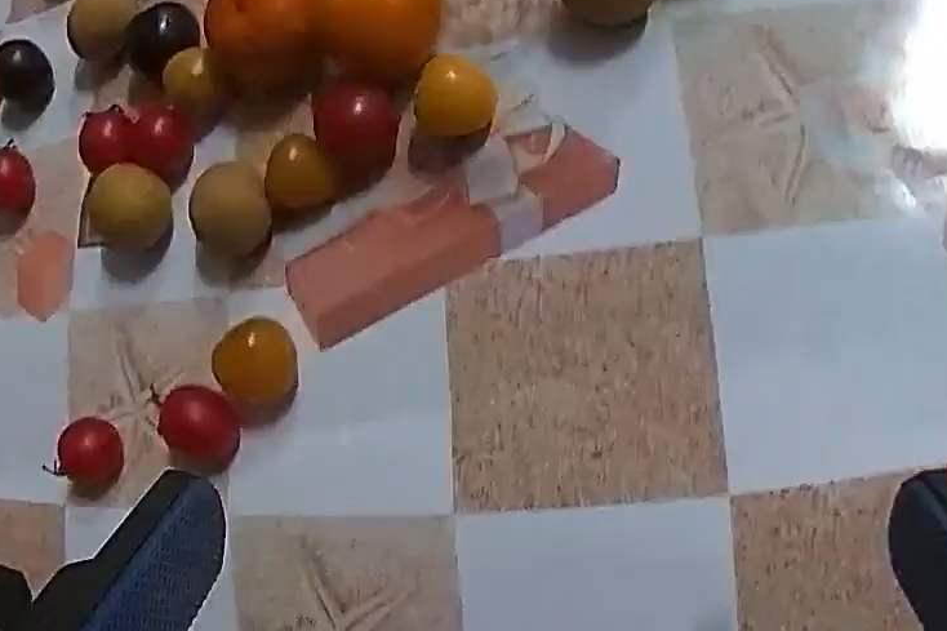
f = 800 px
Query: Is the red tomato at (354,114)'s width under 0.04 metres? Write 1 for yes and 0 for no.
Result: 1
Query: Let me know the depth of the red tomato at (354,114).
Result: Looks like 0.201 metres.
